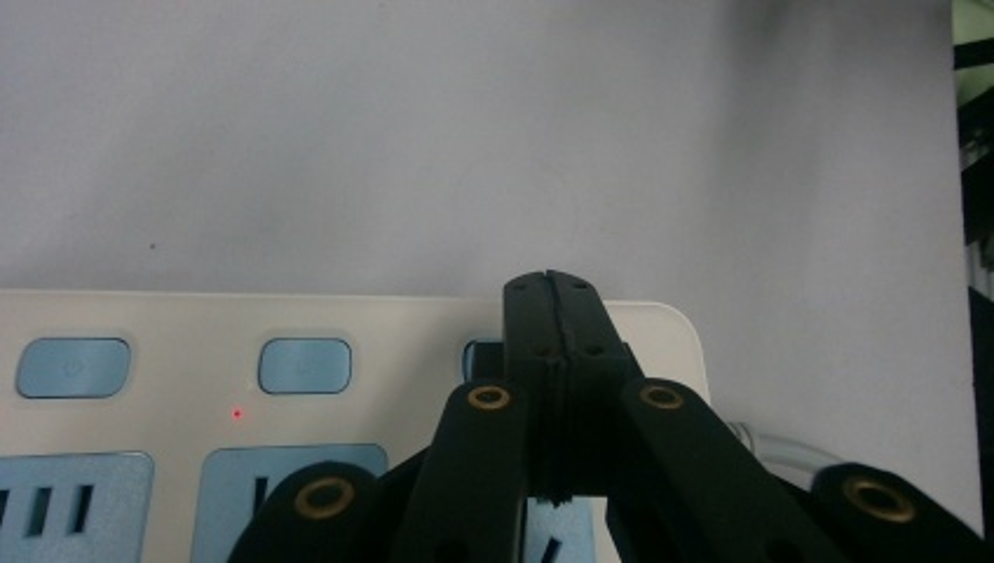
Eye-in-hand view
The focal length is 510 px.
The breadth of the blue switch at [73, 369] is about 11 millimeters.
